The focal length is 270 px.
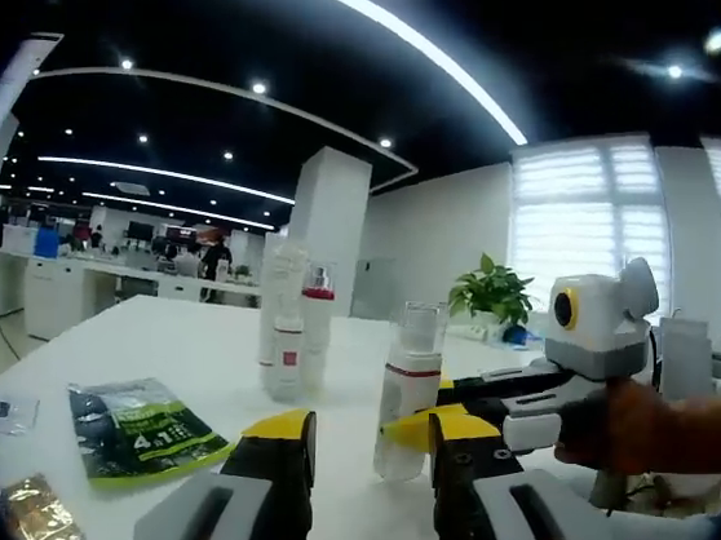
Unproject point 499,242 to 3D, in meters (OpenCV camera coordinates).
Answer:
(1.307, -0.276, 2.339)

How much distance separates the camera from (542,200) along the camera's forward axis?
81.45 inches

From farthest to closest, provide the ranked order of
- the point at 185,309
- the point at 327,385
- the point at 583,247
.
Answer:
1. the point at 583,247
2. the point at 185,309
3. the point at 327,385

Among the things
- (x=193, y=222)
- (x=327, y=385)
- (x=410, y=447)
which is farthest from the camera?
(x=193, y=222)

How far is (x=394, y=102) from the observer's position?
2244 millimetres

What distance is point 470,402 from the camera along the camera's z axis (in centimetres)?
13.1

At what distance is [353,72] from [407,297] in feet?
7.916

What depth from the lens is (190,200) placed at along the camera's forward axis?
4842mm

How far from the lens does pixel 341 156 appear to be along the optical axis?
2.996 m

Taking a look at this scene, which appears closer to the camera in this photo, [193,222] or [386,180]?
[386,180]

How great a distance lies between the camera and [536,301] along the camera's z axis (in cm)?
194.9

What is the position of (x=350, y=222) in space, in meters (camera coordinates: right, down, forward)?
(-0.108, -0.520, 2.989)

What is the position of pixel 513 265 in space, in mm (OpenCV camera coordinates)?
(1380, -56, 2196)

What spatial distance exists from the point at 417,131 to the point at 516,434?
3.003 meters

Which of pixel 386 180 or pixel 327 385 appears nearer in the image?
pixel 327 385

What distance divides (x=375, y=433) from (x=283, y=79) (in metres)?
2.771

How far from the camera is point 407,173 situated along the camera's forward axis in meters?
3.426

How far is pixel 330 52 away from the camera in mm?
1710

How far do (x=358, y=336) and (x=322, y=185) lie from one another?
7.839 feet

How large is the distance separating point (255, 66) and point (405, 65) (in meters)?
1.333

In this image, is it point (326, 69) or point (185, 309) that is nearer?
point (185, 309)

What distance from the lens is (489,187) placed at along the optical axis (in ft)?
8.317

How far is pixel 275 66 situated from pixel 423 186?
226.5 centimetres
